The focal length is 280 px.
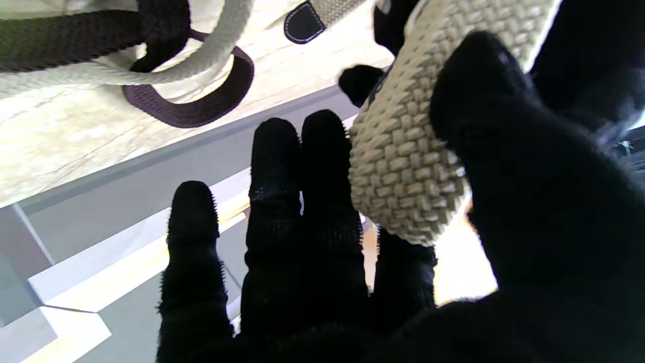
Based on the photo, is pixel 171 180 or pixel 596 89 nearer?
pixel 596 89

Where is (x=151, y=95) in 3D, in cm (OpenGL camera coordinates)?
(-14.7, 7.4, -23.6)

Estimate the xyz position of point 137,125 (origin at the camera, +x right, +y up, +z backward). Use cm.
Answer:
(-20.4, 6.2, -30.1)

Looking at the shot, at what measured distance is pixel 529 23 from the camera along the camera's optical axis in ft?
0.305

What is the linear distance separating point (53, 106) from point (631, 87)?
34.6cm

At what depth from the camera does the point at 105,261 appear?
1.049ft

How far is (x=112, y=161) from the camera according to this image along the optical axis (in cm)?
34.9

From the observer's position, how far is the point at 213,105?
0.292 metres

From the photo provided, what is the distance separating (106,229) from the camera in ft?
1.091

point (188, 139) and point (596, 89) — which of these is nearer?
point (596, 89)

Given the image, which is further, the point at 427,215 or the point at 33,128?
the point at 33,128

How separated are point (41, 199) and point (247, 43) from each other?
302 millimetres

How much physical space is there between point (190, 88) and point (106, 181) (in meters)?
0.184

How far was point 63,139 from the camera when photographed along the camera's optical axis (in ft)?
0.809

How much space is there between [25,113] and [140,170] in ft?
0.639

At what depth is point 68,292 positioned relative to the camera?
0.962ft

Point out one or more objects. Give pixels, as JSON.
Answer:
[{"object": "weave", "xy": [403, 166]}]

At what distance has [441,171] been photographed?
0.289 feet
